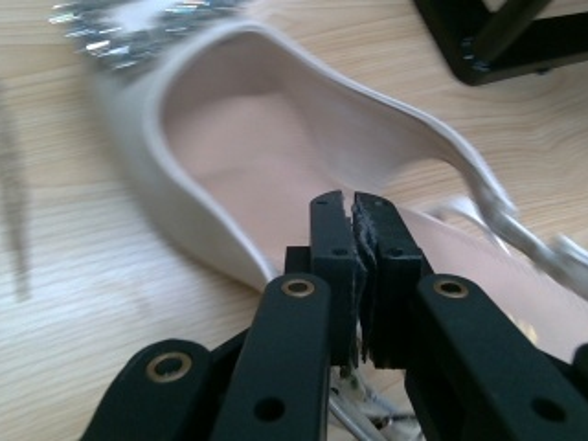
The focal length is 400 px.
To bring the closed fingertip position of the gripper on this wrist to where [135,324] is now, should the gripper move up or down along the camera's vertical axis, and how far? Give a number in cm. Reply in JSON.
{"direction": "down", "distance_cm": 2.9}

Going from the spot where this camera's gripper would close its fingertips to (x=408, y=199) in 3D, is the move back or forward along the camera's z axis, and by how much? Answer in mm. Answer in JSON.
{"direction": "forward", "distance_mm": 73}

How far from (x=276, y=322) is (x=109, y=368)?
0.10 metres

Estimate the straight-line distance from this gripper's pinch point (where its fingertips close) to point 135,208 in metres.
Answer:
0.09

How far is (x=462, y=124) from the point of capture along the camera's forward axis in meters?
0.21

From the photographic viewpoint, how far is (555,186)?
0.698 ft

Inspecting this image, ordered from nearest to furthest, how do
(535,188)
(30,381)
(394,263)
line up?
(394,263) < (30,381) < (535,188)

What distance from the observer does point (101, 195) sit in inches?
5.97

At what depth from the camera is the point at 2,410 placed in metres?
0.12

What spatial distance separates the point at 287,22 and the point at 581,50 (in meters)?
0.19

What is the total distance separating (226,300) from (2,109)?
11.0cm

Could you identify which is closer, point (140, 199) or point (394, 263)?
point (394, 263)

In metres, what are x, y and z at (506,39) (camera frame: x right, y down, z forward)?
(0.106, -0.091, 0.195)

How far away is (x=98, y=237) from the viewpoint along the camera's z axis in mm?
147

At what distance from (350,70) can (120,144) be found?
116 millimetres

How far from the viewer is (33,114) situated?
0.15 meters

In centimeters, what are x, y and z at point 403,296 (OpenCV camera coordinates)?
(2.2, 1.5, 7.9)

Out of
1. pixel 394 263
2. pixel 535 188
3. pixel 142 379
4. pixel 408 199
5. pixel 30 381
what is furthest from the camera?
pixel 535 188

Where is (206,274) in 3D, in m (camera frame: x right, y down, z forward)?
(-0.033, 0.020, 0.152)

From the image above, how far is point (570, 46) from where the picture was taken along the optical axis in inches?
9.33

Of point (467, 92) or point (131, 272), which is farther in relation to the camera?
point (467, 92)

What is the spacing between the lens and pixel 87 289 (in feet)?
0.46

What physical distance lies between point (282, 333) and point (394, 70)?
7.23 inches

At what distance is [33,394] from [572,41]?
0.32 meters

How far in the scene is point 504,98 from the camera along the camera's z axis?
8.84 inches

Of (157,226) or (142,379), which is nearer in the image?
(142,379)

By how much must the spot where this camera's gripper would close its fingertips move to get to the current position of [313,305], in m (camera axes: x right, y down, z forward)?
(-0.011, 0.007, -0.044)
